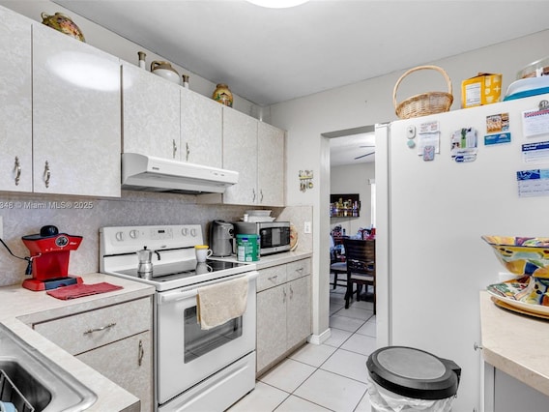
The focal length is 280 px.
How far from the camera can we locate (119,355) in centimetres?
133

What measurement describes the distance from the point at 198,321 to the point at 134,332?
0.34m

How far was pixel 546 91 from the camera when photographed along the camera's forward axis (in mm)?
1128

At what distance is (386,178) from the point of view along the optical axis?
4.80 feet

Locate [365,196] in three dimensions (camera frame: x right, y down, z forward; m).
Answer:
(2.17, -0.22, 6.72)

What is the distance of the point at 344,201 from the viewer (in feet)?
22.6

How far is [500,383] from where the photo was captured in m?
0.76

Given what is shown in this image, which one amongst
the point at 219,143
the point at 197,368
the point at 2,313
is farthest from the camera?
the point at 219,143

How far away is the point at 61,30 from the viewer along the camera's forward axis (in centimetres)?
147

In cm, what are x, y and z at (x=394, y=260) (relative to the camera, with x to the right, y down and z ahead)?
(61, 28, 142)

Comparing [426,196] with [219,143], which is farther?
[219,143]

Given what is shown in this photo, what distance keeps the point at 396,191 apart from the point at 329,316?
221cm

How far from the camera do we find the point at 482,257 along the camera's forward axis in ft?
3.92

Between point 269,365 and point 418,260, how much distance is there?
1.54 meters

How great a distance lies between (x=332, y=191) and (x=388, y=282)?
5.90 m

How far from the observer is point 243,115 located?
8.19 feet

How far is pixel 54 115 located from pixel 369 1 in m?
1.79

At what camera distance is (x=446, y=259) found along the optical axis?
128 cm

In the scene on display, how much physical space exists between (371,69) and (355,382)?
8.22 feet

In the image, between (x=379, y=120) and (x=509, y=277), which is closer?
(x=509, y=277)

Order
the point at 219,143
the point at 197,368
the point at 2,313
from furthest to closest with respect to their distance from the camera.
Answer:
1. the point at 219,143
2. the point at 197,368
3. the point at 2,313

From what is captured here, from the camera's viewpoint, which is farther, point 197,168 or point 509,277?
point 197,168

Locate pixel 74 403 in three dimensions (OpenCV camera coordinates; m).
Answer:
(-0.34, 0.34, 0.49)
